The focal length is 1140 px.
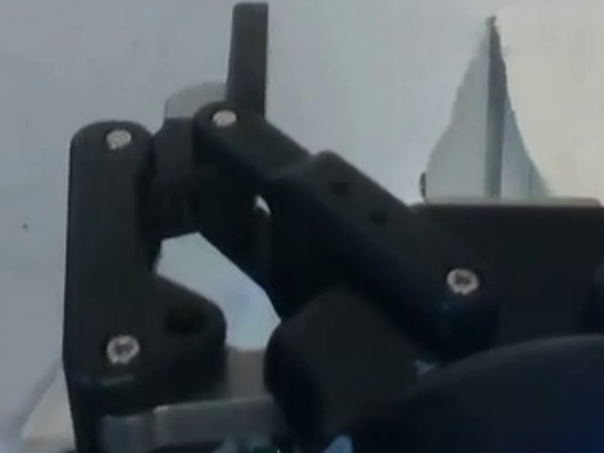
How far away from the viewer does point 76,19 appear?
554 mm

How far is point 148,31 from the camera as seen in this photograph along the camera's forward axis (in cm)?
55.5

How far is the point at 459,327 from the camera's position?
13.2 cm

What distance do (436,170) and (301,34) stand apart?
4.22 inches

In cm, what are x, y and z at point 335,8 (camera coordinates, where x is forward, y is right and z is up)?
(53.7, 1.6, 10.3)

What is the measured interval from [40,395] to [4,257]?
12.3cm

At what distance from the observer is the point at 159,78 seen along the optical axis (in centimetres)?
57.4

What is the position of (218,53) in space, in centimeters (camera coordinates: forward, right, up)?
(56.0, -4.1, 8.5)

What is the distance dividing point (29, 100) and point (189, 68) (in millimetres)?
88

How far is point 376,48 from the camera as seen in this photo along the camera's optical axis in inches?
21.67

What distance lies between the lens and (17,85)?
0.584 m

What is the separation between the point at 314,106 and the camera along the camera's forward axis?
0.577 meters

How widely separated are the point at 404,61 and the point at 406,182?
0.251 ft

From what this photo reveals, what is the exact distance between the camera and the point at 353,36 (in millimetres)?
547

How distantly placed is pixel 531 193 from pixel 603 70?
7.4cm

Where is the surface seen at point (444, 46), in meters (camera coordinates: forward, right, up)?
(0.546, 0.068, 0.087)

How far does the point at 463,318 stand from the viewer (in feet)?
0.433
